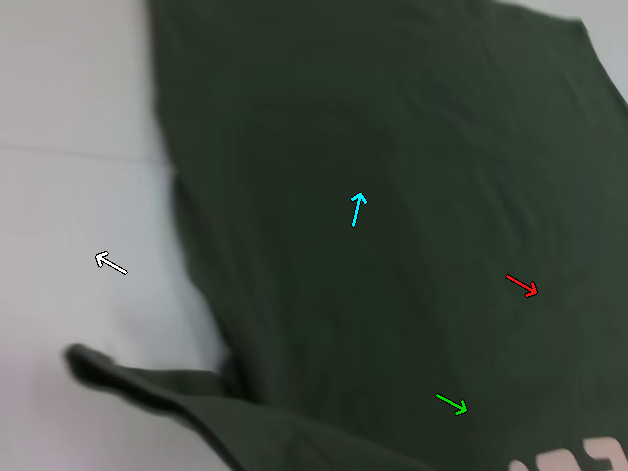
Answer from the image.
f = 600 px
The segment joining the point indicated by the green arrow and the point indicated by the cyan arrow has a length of 153 mm.
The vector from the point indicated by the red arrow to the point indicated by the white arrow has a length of 294 mm.
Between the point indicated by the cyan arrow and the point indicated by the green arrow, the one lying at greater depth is the point indicated by the cyan arrow.
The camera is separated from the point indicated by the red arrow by 424 mm.
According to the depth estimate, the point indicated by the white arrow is 307 mm from the camera.
